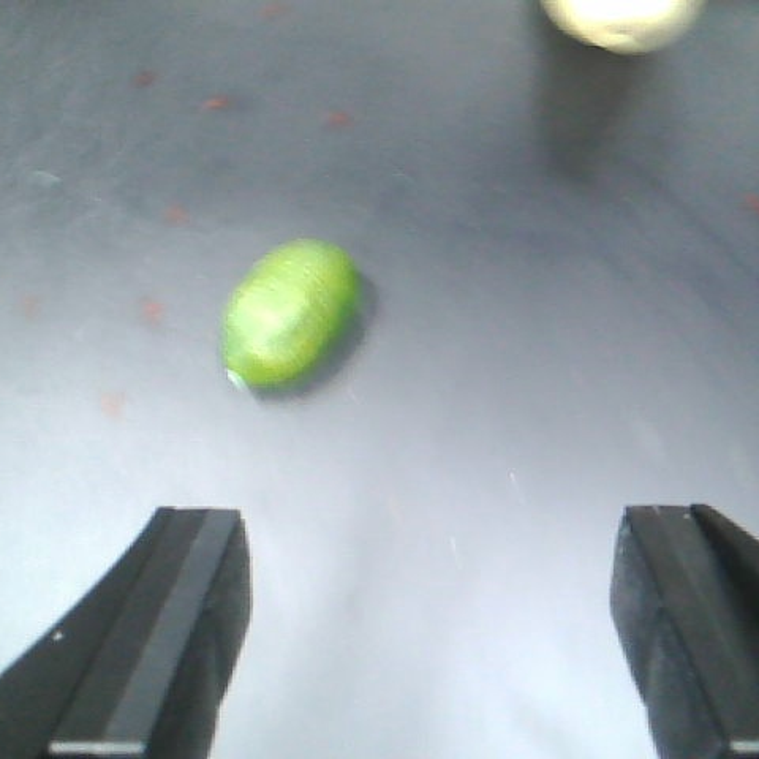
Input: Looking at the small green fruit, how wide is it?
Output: 5.5 cm
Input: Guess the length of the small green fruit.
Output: 8.2 cm
